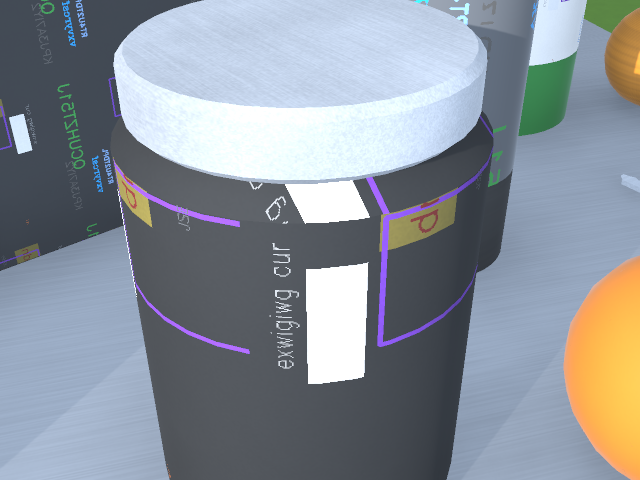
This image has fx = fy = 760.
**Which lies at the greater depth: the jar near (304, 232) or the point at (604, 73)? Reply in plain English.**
I think the point at (604, 73).

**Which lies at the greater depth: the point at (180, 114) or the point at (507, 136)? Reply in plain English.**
I think the point at (507, 136).

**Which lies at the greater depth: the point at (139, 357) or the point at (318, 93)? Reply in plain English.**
I think the point at (139, 357).

